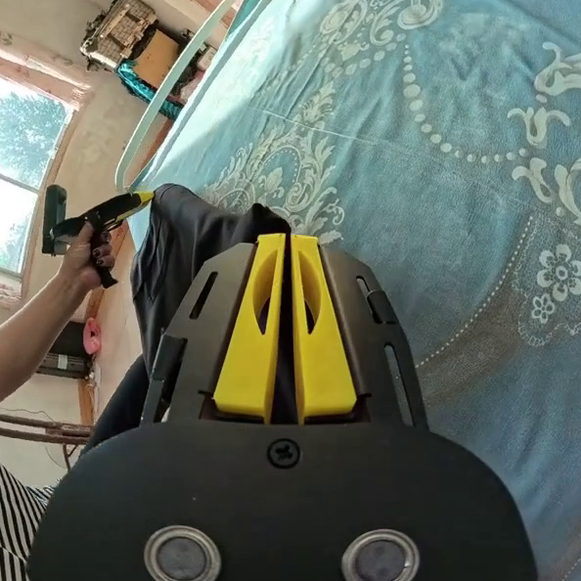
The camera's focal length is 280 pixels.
The camera's distance to point 140,20 is greater than its distance to point 223,75 by 0.57 m.
